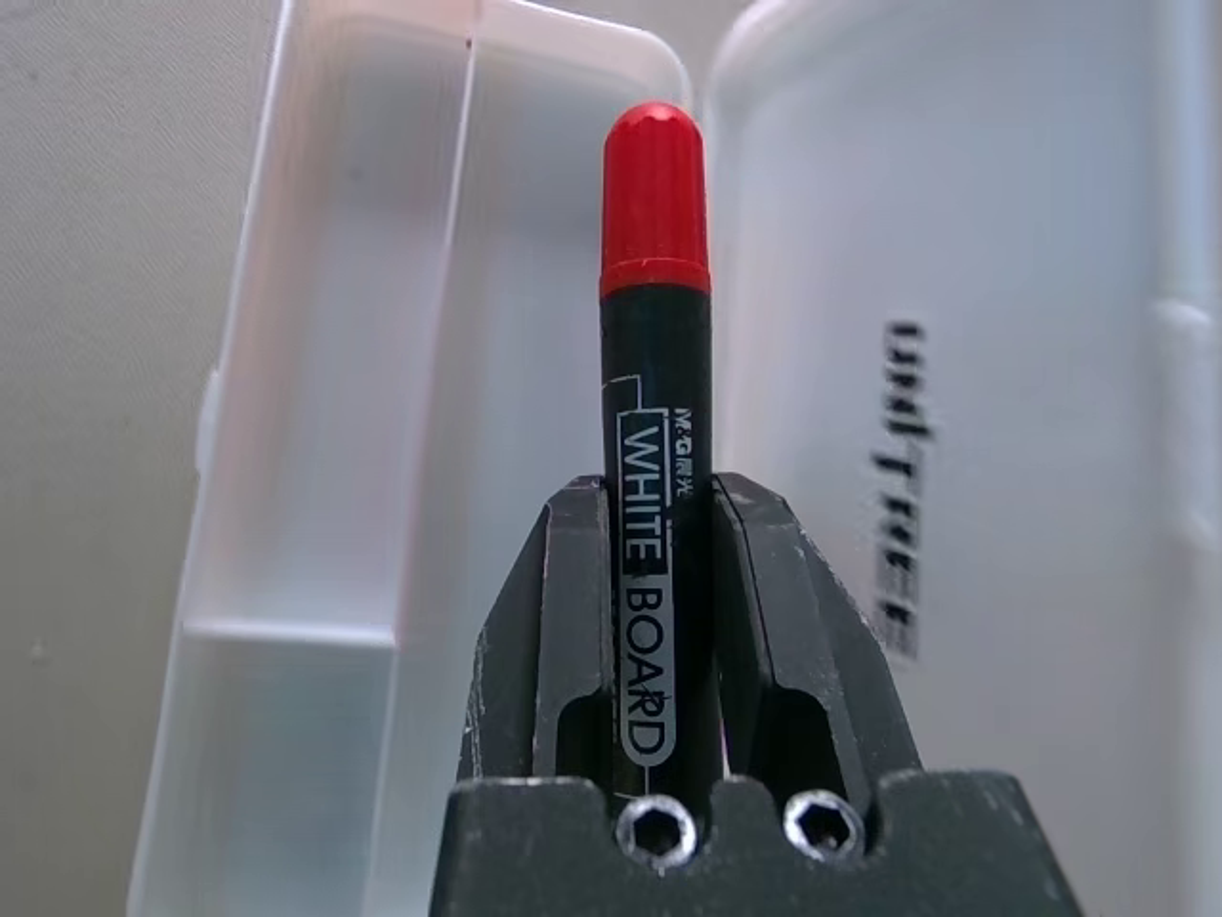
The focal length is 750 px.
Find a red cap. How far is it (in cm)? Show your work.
Pixel: (655, 243)
Edges: (648, 104), (654, 281)
Apparent size = √((654 − 648)² + (281 − 104)²) = 177 px
Real size ≈ 2.6 cm
Distance from the camera = focal length × real size / apparent size = 750 × 2.6 / 177 = 11.0 cm
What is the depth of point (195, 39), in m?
0.16
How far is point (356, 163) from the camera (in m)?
0.16
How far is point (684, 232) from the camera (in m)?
0.11
